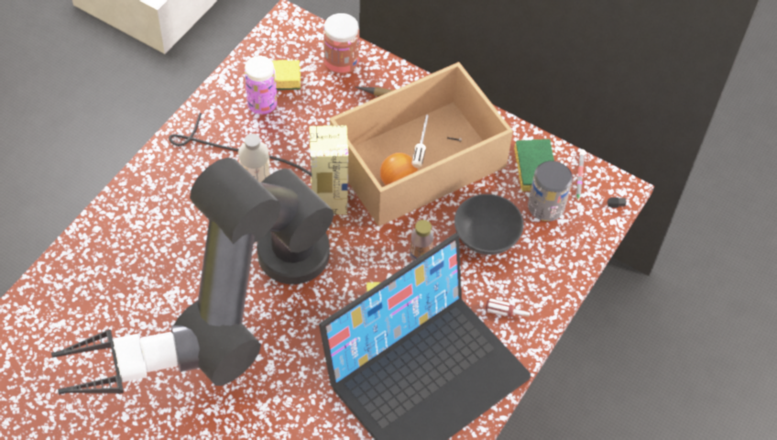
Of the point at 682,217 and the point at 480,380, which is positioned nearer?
the point at 480,380

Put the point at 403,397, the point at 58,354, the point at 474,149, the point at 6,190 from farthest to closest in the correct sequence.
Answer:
1. the point at 6,190
2. the point at 474,149
3. the point at 403,397
4. the point at 58,354

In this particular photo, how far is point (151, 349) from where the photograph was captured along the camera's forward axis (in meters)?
2.14

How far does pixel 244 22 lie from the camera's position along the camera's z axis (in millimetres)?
3883

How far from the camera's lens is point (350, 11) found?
12.870 ft

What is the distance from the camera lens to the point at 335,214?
8.258 feet

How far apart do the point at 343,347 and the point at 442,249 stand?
246mm

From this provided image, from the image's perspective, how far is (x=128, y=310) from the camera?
238.6cm

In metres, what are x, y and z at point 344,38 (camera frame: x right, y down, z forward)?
(-0.091, -0.372, 2.625)

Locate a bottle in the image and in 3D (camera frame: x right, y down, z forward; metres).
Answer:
[421, 239], at (0.061, 0.037, 2.400)

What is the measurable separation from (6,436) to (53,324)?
0.23 m

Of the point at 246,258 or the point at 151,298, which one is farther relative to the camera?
the point at 151,298

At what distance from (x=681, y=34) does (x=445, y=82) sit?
0.53 m

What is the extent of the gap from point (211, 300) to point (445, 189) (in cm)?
59.7

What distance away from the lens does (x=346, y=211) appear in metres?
2.51

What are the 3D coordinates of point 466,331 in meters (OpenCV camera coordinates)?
(0.146, 0.207, 2.372)

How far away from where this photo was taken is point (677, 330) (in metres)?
3.34

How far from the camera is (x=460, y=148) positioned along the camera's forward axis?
8.584 feet
